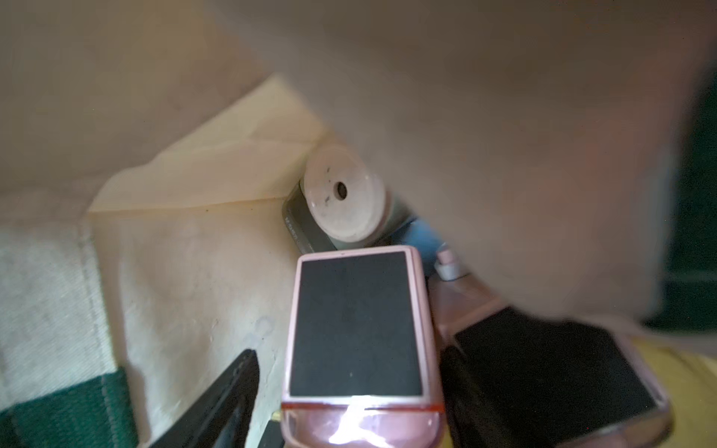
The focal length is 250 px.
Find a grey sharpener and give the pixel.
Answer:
[308, 229]

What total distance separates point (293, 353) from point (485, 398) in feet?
0.187

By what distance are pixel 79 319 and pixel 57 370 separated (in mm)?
18

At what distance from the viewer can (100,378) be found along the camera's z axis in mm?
101

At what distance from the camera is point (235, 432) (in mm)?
80

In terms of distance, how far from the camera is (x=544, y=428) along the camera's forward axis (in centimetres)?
6.5

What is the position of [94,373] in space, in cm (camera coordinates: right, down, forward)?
(-10.3, 5.8, 10.0)

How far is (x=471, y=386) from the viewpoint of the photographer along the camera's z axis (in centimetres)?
7.6

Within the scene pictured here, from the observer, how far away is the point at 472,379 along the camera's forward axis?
76mm

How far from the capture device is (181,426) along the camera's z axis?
6.2cm

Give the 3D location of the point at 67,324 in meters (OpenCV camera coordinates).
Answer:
(-0.111, 0.038, 0.097)

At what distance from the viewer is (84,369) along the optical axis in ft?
0.324

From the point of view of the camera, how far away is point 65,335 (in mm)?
97
